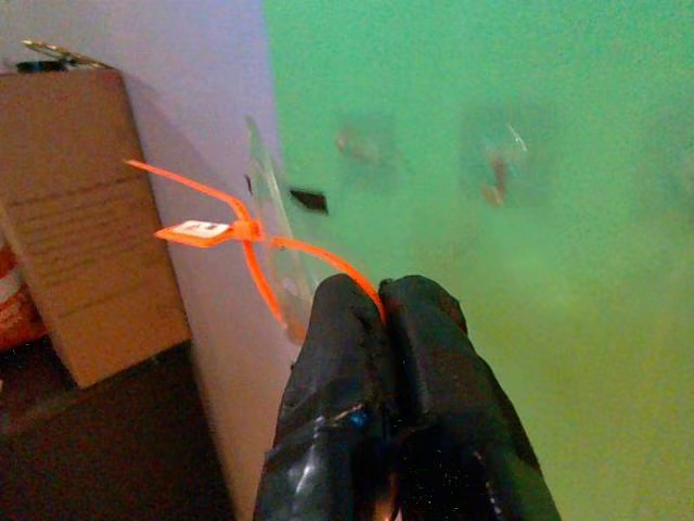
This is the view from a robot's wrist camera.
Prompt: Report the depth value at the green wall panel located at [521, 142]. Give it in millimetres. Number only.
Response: 158

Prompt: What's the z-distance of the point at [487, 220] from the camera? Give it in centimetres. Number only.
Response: 17.9

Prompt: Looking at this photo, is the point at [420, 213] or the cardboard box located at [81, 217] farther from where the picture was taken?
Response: cardboard box located at [81, 217]

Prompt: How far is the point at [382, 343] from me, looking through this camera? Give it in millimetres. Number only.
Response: 72

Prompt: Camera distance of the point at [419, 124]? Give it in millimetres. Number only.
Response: 189

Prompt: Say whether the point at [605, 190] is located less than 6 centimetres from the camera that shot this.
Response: No

